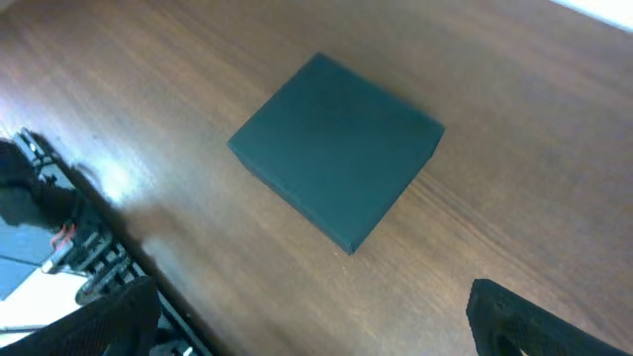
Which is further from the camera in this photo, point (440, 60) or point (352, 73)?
point (440, 60)

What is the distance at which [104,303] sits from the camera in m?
0.073

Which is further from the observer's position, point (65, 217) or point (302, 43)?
point (302, 43)

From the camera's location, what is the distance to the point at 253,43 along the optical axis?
582 millimetres

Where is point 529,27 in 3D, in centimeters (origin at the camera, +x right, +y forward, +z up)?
(35.2, 51.8, 24.4)

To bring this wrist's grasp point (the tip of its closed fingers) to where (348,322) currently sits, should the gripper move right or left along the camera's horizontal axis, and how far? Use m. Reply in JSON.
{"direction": "right", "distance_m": 0.043}

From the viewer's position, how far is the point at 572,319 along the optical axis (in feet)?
1.198

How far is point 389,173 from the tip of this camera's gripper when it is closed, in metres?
0.291

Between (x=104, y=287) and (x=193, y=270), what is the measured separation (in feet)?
0.389

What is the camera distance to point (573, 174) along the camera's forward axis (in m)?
0.424

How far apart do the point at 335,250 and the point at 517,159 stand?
28.1cm

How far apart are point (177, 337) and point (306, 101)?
0.340m

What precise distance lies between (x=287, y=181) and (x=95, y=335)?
316 mm

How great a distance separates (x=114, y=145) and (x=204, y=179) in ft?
0.605

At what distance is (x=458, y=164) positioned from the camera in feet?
1.475

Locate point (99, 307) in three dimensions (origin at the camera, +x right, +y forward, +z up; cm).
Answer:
(-4.8, 7.1, -2.9)

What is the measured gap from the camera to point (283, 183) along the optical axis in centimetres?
38.2

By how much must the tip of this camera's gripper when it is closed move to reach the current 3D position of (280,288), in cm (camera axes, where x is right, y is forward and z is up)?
(-4.3, 32.5, -11.1)

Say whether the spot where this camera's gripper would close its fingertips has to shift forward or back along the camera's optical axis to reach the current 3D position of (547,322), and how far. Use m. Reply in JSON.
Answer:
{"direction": "back", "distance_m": 0.029}

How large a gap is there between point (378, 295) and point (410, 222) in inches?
4.11

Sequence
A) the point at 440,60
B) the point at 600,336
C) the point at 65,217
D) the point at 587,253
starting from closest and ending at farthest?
the point at 600,336
the point at 587,253
the point at 65,217
the point at 440,60

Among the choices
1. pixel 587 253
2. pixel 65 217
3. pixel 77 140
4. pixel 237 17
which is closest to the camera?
pixel 587 253

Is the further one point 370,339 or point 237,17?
point 237,17

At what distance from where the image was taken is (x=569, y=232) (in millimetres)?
399

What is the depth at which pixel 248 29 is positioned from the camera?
59.7cm

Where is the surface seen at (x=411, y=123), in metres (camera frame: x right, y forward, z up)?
(0.119, 0.389, 0.065)

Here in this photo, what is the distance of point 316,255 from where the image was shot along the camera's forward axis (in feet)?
1.409
